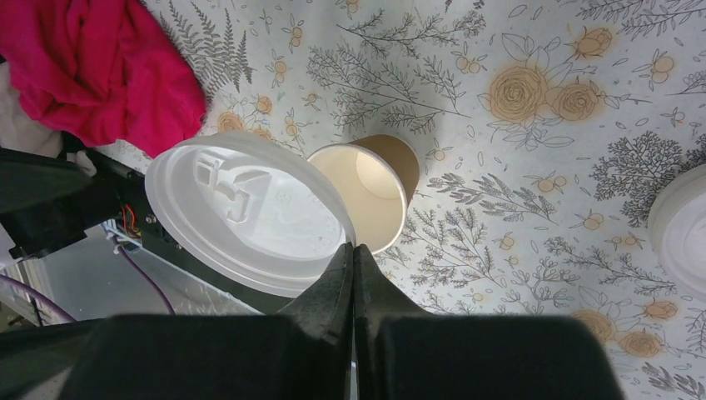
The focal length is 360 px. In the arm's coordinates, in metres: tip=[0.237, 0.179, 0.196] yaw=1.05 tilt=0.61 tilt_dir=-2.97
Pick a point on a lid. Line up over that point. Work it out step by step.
Lid: at (248, 207)
Going straight down, the gripper lands at: (447, 141)
Error right in the picture ≈ -0.049 m
Error up in the picture ≈ 0.011 m (measured parallel to the ground, though from here the point appears below the landing spot)
Picture right, in the arm's axes = (cos(yaw), sin(yaw)) = (cos(1.05), sin(1.05)) = (0.498, 0.867)
Picture up, in the arm's axes = (-sin(yaw), cos(yaw)) = (-0.867, 0.498)
Move = error right × picture right + error up × picture up = -0.049 × (0.498, 0.867) + 0.011 × (-0.867, 0.498) = (-0.034, -0.037) m
Goal = tip + move = (0.237, 0.179) + (-0.034, -0.037) = (0.203, 0.142) m
Distance to move = √((-0.034)² + (-0.037)²) = 0.050 m
Lined up to begin with (within 0.02 m)? 0.050 ≥ 0.02, so no
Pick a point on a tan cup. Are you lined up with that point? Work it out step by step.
Tan cup: at (371, 182)
Going straight down, the gripper lands at: (447, 141)
Error right in the picture ≈ -0.067 m
Error up in the picture ≈ -0.046 m
Picture right, in the arm's axes = (cos(yaw), sin(yaw)) = (cos(1.05), sin(1.05)) = (0.498, 0.867)
Picture up, in the arm's axes = (-sin(yaw), cos(yaw)) = (-0.867, 0.498)
Move = error right × picture right + error up × picture up = -0.067 × (0.498, 0.867) + (-0.046) × (-0.867, 0.498) = (0.007, -0.081) m
Goal = tip + move = (0.237, 0.179) + (0.007, -0.081) = (0.244, 0.098) m
Distance to move = √(0.007² + (-0.081)²) = 0.081 m
Lined up (within 0.02 m)? 0.081 ≥ 0.02, so no
